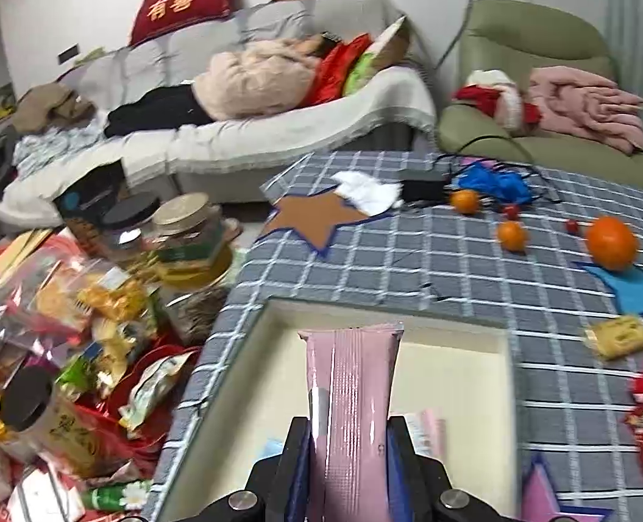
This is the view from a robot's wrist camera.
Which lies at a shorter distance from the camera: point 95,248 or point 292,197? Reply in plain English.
Comparing point 95,248 and point 292,197, the smaller distance from the camera belongs to point 292,197.
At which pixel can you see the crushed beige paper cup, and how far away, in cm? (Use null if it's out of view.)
null
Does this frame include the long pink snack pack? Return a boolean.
True
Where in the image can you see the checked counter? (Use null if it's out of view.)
478,271
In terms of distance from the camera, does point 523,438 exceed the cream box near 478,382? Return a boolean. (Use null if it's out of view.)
False
